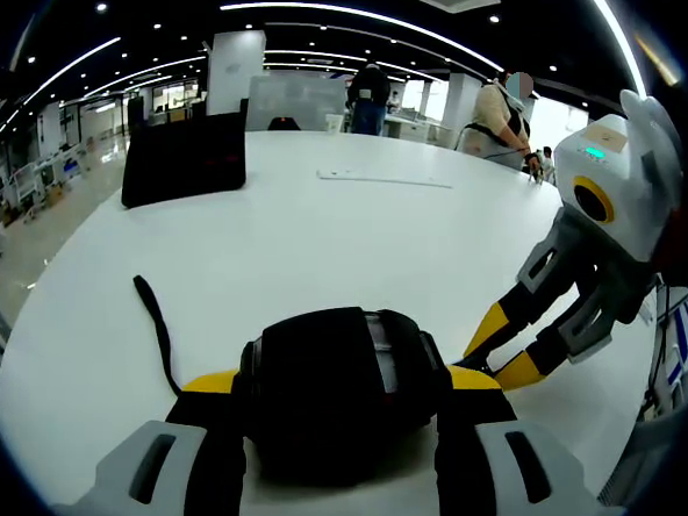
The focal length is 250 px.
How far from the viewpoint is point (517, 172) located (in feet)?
3.690

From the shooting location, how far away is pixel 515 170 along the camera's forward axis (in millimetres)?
1199

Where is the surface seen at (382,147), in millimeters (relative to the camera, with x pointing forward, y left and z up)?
(787, -133, 384)

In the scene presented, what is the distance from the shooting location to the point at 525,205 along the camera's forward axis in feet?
1.868

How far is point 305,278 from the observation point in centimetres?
22.4

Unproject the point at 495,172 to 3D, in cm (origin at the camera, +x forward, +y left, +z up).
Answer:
(87.8, -65.5, 37.3)

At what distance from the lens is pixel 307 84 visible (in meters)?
0.944

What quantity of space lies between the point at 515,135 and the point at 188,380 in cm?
174.6

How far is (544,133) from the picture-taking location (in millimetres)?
3511

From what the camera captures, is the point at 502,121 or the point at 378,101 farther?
the point at 378,101

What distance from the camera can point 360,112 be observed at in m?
2.314

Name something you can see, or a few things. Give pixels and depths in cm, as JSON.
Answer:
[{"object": "case", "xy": [336, 389], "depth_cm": 7.7}]

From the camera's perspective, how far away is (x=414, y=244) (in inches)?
11.64

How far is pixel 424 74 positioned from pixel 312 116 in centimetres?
626.6

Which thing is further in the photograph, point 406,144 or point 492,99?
point 492,99

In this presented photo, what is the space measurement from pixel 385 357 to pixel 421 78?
7372 millimetres

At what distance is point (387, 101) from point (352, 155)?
2.262 m

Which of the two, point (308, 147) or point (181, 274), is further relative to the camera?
point (308, 147)
